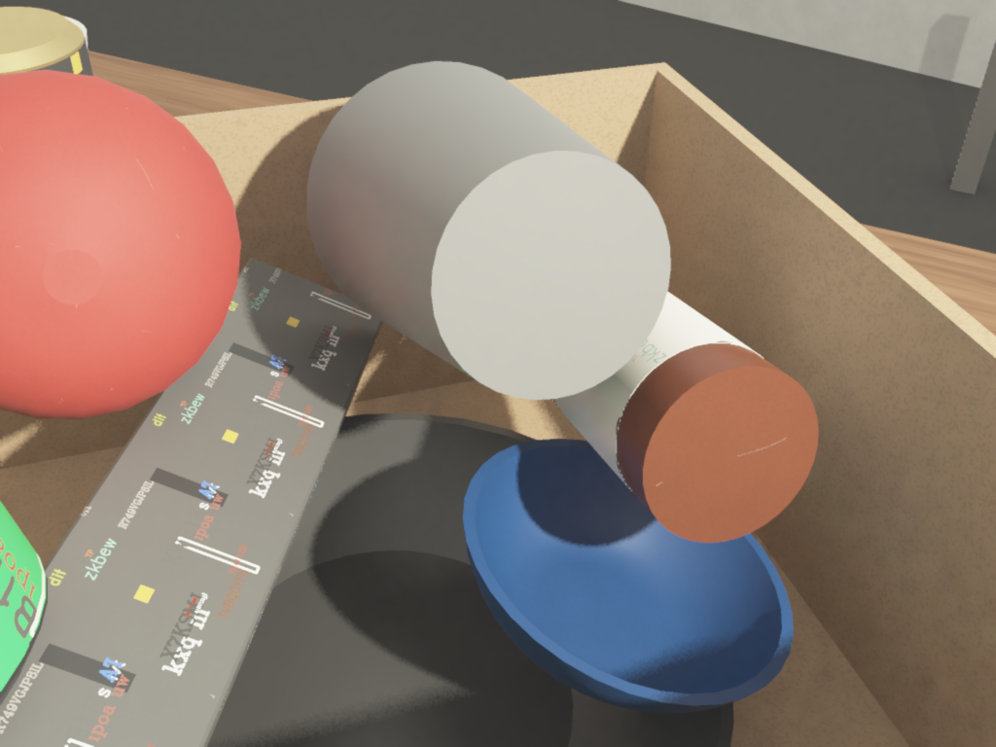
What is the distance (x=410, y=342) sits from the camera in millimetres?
389

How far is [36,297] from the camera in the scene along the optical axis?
0.22 metres

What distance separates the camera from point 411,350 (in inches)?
15.41

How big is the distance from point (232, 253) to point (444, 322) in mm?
62

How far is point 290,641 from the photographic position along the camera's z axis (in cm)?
29.3

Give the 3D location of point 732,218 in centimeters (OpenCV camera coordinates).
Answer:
(7.2, -4.8, 32.5)

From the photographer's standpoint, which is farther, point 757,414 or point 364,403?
point 364,403

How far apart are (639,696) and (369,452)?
5.25 inches

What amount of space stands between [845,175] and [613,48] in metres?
0.99

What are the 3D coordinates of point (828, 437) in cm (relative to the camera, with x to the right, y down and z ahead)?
(9.2, 1.8, 29.6)

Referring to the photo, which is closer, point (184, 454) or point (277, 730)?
point (184, 454)

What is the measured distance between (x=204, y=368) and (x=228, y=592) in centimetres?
7.0

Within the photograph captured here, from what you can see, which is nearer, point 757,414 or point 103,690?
point 103,690

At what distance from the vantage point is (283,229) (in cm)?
34.5

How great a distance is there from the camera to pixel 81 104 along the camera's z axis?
0.23 metres

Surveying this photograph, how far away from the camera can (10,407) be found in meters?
0.24

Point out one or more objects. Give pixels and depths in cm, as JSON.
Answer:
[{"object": "bowl", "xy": [620, 586], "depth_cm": 28.1}, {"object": "cup", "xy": [487, 231], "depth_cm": 21.6}]

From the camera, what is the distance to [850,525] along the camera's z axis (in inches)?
11.55
